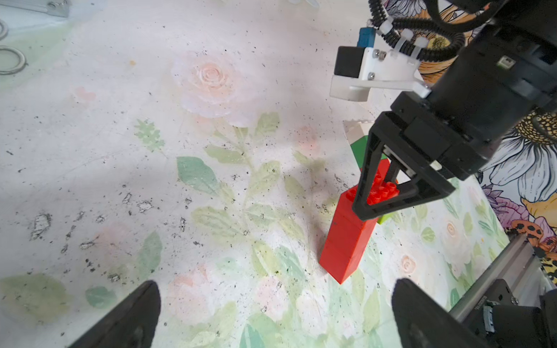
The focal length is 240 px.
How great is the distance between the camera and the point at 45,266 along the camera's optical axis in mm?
180

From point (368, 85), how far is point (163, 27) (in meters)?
0.259

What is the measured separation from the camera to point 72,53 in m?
0.235

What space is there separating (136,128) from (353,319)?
0.999 ft

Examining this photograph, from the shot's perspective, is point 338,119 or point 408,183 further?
point 338,119

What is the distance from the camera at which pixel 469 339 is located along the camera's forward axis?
0.069m

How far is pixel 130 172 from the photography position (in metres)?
0.225

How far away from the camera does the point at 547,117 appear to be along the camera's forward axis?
0.509 m

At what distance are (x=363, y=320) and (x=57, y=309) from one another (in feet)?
0.943

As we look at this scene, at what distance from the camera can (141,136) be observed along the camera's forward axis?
0.787ft

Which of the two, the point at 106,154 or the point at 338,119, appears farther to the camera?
the point at 338,119

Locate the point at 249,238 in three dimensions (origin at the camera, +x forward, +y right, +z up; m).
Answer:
(0.258, -0.031, -0.063)

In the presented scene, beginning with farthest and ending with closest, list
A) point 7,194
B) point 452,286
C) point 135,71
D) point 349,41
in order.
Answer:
point 349,41 → point 452,286 → point 135,71 → point 7,194

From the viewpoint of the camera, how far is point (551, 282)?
545 mm

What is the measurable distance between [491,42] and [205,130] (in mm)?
254

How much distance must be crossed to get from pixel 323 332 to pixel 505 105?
24.5cm

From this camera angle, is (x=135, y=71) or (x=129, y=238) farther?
(x=135, y=71)

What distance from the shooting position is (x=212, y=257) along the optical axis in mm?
235

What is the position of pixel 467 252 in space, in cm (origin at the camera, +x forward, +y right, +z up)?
(43.7, 33.8, -12.9)

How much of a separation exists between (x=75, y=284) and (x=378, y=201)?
9.66 inches

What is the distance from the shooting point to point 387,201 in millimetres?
197

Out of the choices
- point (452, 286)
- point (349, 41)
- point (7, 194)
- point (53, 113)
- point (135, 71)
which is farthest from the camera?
point (349, 41)

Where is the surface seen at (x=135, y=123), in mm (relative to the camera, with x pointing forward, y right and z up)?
(241, -144, 48)
